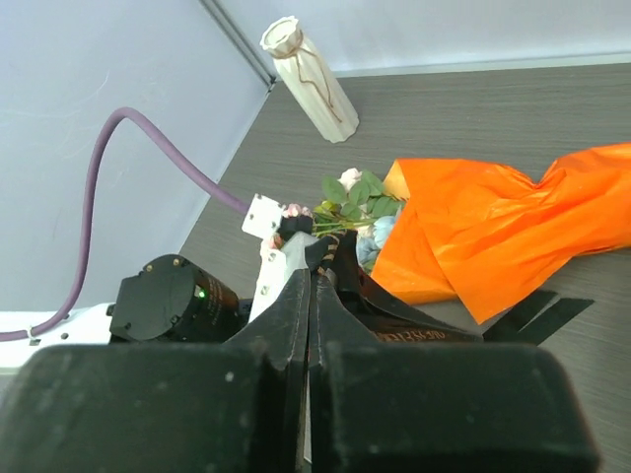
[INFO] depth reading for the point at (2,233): 67.3cm
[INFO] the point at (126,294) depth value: 24.8cm
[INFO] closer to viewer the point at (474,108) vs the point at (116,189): The point at (474,108)
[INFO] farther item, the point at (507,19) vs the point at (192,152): The point at (192,152)
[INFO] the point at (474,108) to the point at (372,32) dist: 27.4cm
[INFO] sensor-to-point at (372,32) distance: 77.0cm
